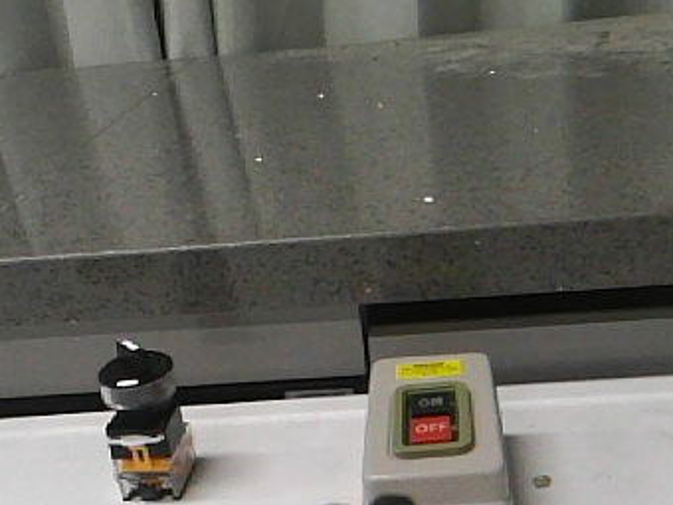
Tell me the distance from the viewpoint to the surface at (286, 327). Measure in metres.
0.523 metres
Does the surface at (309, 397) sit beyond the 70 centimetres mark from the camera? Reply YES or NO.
NO
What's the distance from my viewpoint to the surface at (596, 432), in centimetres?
46.4 centimetres
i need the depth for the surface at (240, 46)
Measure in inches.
41.3 inches
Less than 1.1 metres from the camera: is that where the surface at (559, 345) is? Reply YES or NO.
YES
